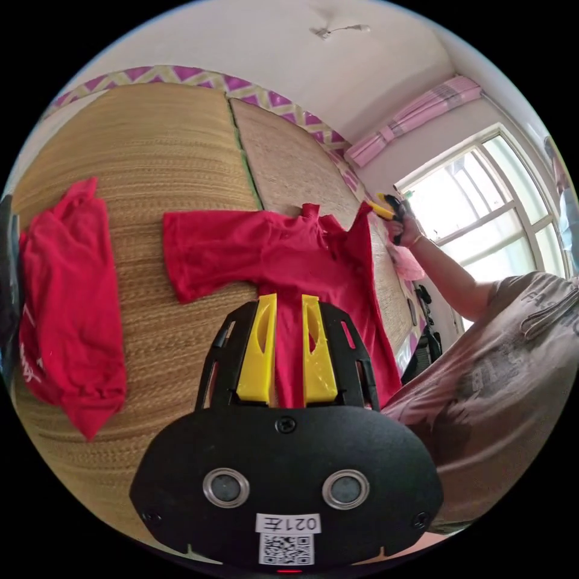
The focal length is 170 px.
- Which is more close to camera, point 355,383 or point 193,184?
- Of point 355,383 and point 193,184, the shallower in depth is point 355,383.
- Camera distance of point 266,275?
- The camera sees point 266,275 at a depth of 0.361 meters.
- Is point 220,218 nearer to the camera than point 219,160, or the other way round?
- Looking at point 219,160 and point 220,218, what sits nearer the lens is point 220,218.
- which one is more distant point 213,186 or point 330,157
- Of point 213,186 and point 330,157, the more distant from the viewpoint is point 330,157.
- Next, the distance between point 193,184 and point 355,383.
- Going straight from point 193,184 to point 355,383 covers 0.512 meters.
